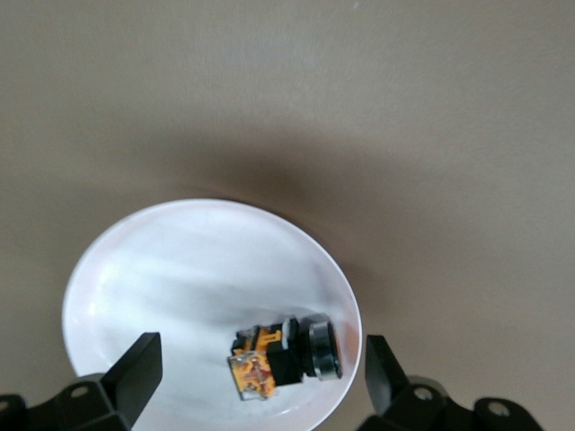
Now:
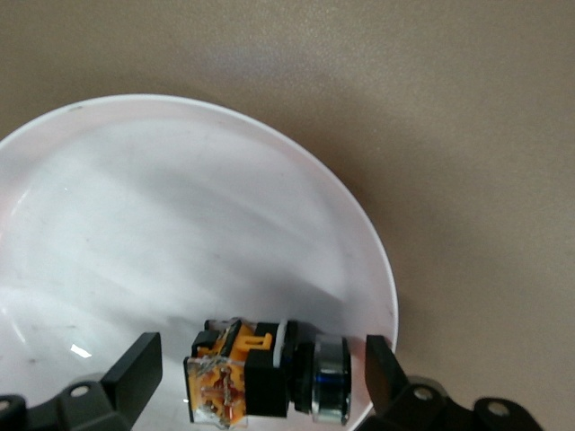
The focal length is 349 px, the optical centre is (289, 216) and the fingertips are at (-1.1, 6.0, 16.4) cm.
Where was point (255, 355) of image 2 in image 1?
[271, 345]
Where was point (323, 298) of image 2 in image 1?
[309, 299]
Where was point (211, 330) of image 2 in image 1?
[241, 337]
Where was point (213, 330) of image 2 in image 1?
[242, 337]
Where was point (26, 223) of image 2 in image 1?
[104, 295]
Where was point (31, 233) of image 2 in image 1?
[109, 301]
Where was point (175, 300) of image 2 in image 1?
[212, 323]
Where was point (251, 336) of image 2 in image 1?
[267, 334]
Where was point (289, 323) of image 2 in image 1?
[291, 320]
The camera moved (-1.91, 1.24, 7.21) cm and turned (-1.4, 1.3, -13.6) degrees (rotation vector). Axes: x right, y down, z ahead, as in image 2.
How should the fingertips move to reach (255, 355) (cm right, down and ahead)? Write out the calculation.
In image 1: (271, 345)
Lens distortion: small
With the camera's turn undone = (271, 345) rotated by (1.4, -1.3, 13.6) degrees = (235, 327)
Parallax in y = 327 − 355 = -28 px
Pixels from centre = 327 − 216 = 111 px
Depth = (focal length × move down − pixels from centre × move ahead) ÷ parallax = (349 × 1.24 − 111 × 7.21) ÷ (-28) = (432.76 − 800.31) ÷ (-28) = -367.55 ÷ (-28) = 13.1 cm
Right of the camera = (x − centre x) × depth ÷ focal length = (255 − 289) × 13.1 ÷ 349 = -1.3 cm
Down from the camera = (y − centre y) × depth ÷ focal length = (355 − 216) × 13.1 ÷ 349 = 5.2 cm
Offset = (right, down, depth) − fingertips = (-1.3, 5.2, 13.1) − (-1.1, 6.0, 16.4) = (-0.2, -0.8, -3.3) cm
Between the fingers? maybe
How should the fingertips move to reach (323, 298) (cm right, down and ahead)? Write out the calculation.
In image 1: (309, 299)
Lens distortion: small
With the camera's turn undone = (309, 299) rotated by (1.4, -1.3, 13.6) degrees = (282, 292)
Parallax in x = 282 − 323 = -41 px
Pixels from centre = 282 − 289 = -7 px
Depth = (focal length × move right − pixels from centre × move ahead) ÷ parallax = (349 × (-1.91) − (-7) × 7.21) ÷ (-41) = (-666.59 − (-50.47)) ÷ (-41) = -616.12 ÷ (-41) = 15.0 cm
Right of the camera = (x − centre x) × depth ÷ focal length = (323 − 289) × 15.0 ÷ 349 = 1.5 cm
Down from the camera = (y − centre y) × depth ÷ focal length = (298 − 216) × 15.0 ÷ 349 = 3.5 cm
Offset = (right, down, depth) − fingertips = (1.5, 3.5, 15.0) − (-1.1, 6.0, 16.4) = (2.6, -2.5, -1.4) cm
Between the fingers? no
